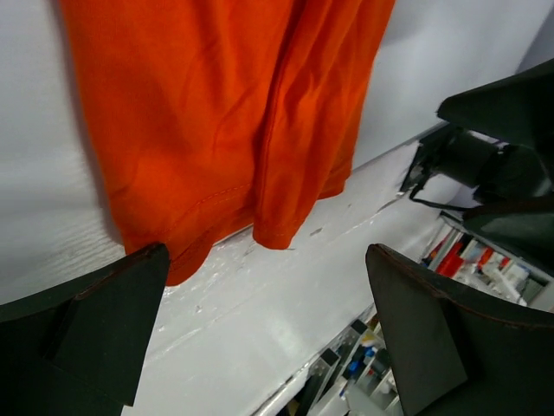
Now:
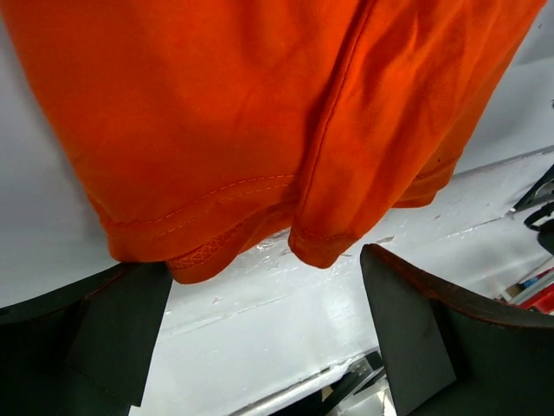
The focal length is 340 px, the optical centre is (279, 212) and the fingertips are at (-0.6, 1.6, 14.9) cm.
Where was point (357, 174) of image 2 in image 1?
[292, 175]
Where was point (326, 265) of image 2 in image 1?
[284, 248]
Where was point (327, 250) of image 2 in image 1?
[283, 235]
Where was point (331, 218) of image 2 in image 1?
[282, 210]
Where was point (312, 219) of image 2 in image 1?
[269, 213]
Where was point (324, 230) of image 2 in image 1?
[278, 219]
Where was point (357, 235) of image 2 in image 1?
[302, 221]
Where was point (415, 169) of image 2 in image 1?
[328, 166]
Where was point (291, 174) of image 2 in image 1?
[248, 183]
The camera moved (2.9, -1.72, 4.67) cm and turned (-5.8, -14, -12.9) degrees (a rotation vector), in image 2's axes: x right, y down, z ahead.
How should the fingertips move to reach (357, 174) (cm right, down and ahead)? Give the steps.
Match in image 1: (292, 175)
Lens distortion: small
Without the rotation = (292, 175) rotated by (5.8, 14, 12.9) degrees = (391, 151)
Disparity in x = 391 - 357 = 34 px
Pixels from centre = 391 - 279 = 112 px
Depth = (focal length * move right - pixels from centre * move ahead) / disparity = (340 * 2.9 - 112 * 4.67) / 34 = (986 - 523.04) / 34 = 462.96 / 34 = 13.6 cm
Right of the camera = (x - centre x) * depth / focal length = (357 - 279) * 13.6 / 340 = 3.1 cm
Down from the camera = (y - centre y) * depth / focal length = (174 - 212) * 13.6 / 340 = -1.5 cm
Offset = (right, down, depth) - fingertips = (3.1, -1.5, 13.6) - (-0.6, 1.6, 14.9) = (3.7, -3.1, -1.3) cm
Between the fingers? no
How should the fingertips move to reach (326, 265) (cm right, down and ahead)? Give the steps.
Match in image 1: (284, 248)
Lens distortion: small
Without the rotation = (284, 248) rotated by (5.8, 14, 12.9) degrees = (364, 224)
Disparity in y = 224 - 265 = -41 px
Pixels from centre = 224 - 212 = 12 px
Depth = (focal length * move down - pixels from centre * move ahead) / disparity = (340 * (-1.72) - 12 * 4.67) / (-41) = (-584.8 - 56.04) / (-41) = -640.84 / (-41) = 15.6 cm
Right of the camera = (x - centre x) * depth / focal length = (326 - 279) * 15.6 / 340 = 2.2 cm
Down from the camera = (y - centre y) * depth / focal length = (265 - 212) * 15.6 / 340 = 2.4 cm
Offset = (right, down, depth) - fingertips = (2.2, 2.4, 15.6) - (-0.6, 1.6, 14.9) = (2.8, 0.8, 0.7) cm
Between the fingers? maybe
